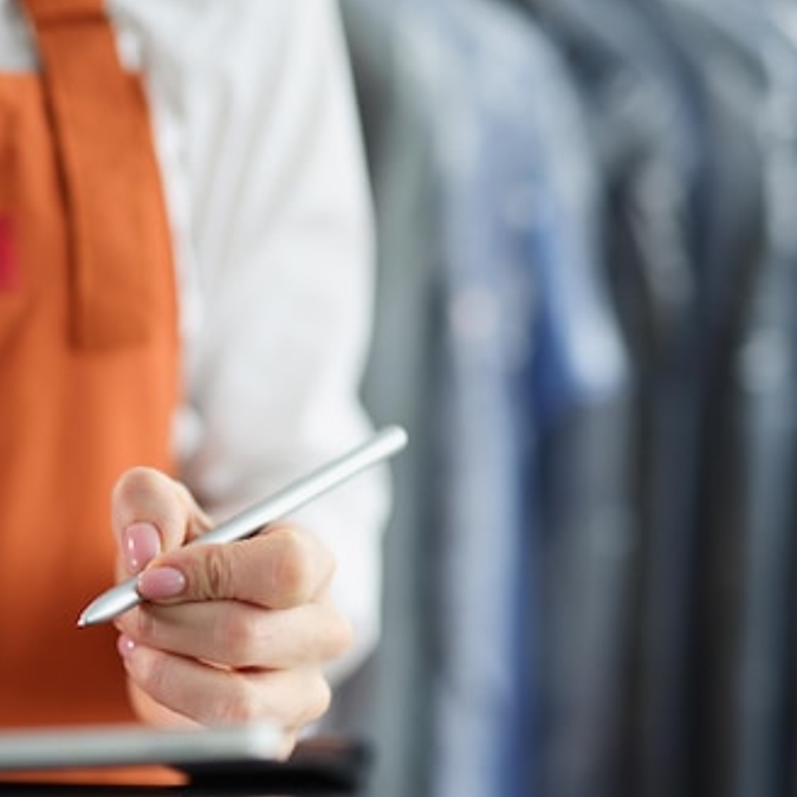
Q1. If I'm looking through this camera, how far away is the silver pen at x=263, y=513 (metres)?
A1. 0.808 metres.

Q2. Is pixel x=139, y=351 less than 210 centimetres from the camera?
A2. Yep.

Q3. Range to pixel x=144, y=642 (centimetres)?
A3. 81.0 centimetres.

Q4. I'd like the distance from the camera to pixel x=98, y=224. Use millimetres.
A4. 975 millimetres.

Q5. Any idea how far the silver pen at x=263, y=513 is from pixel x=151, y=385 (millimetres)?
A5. 181 millimetres.

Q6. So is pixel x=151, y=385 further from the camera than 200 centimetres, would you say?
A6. Nope.

